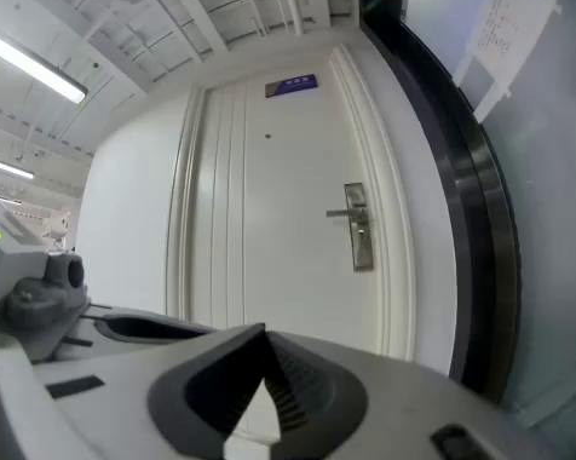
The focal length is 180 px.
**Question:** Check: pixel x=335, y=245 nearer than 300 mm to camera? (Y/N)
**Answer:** N

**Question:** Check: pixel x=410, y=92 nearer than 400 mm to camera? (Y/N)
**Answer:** N

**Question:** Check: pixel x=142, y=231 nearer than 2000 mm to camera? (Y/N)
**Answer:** Y

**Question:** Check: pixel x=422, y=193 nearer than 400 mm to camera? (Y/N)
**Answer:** N

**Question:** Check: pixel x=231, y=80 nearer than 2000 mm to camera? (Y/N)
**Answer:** Y

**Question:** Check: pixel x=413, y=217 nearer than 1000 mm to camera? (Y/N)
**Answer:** Y

